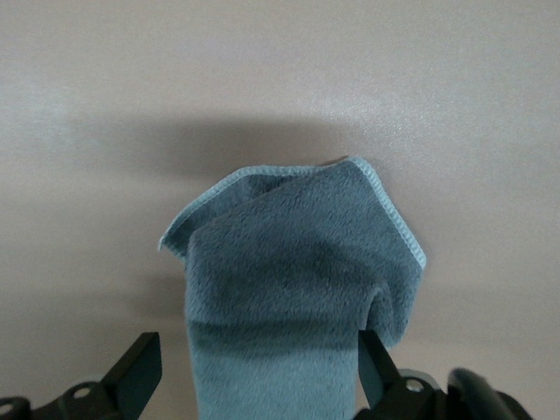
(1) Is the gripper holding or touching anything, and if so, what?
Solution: It seems to be touching the blue cloth.
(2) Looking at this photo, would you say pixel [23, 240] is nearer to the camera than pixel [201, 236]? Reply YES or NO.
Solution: NO.
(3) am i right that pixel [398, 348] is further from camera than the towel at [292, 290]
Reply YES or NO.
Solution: YES.
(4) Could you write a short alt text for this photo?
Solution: A blue cloth with a lighter stitched edge lies on a pale, smooth surface near the black fingers of a gripper.
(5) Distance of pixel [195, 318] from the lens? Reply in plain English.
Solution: Looks like 6.5 inches.
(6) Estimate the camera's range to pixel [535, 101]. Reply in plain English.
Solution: 6.7 inches.
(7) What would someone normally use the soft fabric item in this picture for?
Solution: It is normally used for wiping or drying things.
